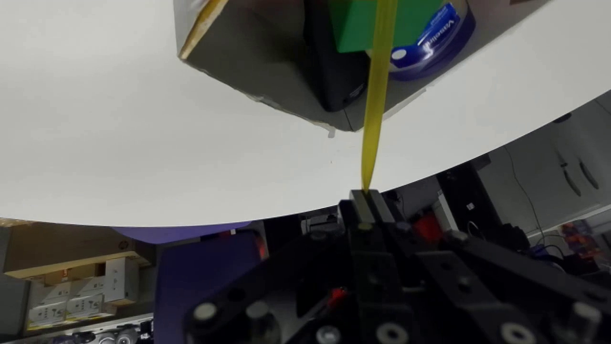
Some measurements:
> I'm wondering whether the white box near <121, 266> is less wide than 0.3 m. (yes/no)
yes
